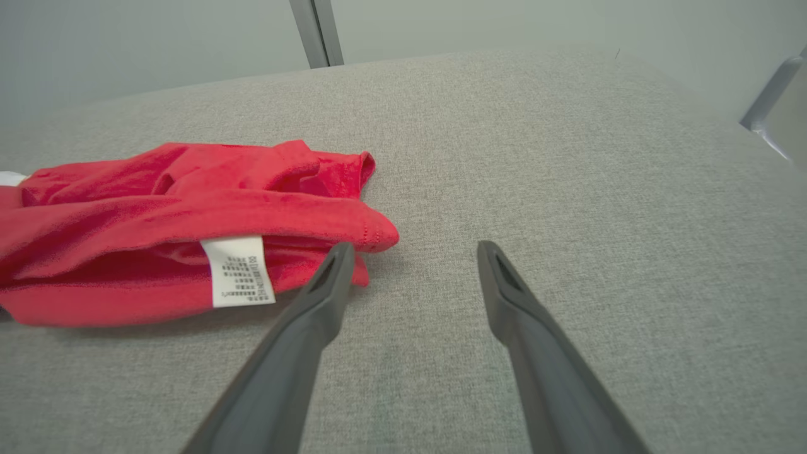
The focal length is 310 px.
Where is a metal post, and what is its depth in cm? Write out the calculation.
Position in the image: (314, 31)
Opposite edges: (300, 35), (336, 28)
Apparent size = √((336 - 300)² + (35 - 28)²) = 37 px
True size ≈ 7.4 cm
Distance from the camera = focal length × true size / apparent size = 310 × 7.4 / 37 = 62.0 cm
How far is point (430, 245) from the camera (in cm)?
18.1
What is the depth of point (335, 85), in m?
0.328
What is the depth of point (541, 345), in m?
0.072
